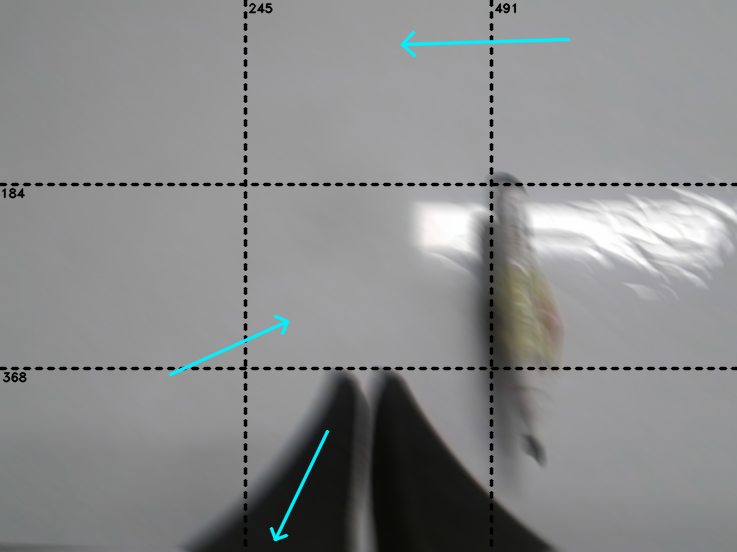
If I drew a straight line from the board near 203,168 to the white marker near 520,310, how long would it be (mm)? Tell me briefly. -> I get 181 mm.
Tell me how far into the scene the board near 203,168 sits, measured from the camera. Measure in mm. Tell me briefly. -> 312 mm from the camera.
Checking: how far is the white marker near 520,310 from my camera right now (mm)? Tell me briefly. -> Looks like 259 mm.
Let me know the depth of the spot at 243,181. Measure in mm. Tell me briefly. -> It's roughly 310 mm from the lens.
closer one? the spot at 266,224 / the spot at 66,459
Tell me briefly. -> I'd say the spot at 66,459.
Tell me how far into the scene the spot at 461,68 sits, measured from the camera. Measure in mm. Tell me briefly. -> Roughly 340 mm.
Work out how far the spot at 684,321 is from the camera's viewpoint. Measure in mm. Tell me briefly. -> It's 288 mm away.
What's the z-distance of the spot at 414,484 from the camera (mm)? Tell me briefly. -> Approximately 77 mm.
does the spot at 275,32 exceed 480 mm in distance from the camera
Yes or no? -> no
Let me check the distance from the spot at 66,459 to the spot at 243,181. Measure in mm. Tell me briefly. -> It comes to 154 mm.
